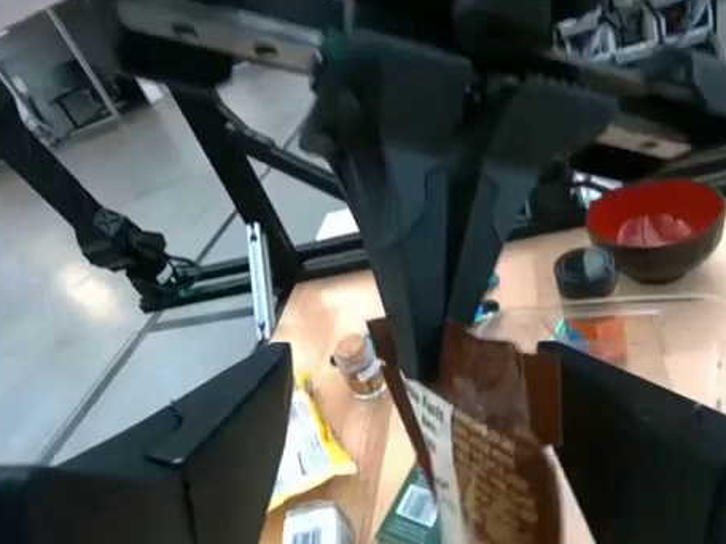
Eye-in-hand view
The camera's distance to the small dark cap at pixel (586, 271) comes out to 0.384 m.
From the lens, the spot at (34, 374) is about 2.672 m away.
When the packet at pixel (489, 460) and the red bowl at pixel (655, 225) are compared by distance to the camera, the closer is the packet.
The segment joining the red bowl at pixel (655, 225) and the small dark cap at pixel (586, 271) has a length of 0.165 m.
Going straight from the packet at pixel (489, 460) to the spot at (34, 374) covers 3.155 m.
In camera coordinates, the spot at (626, 215) has a depth of 0.509 m.
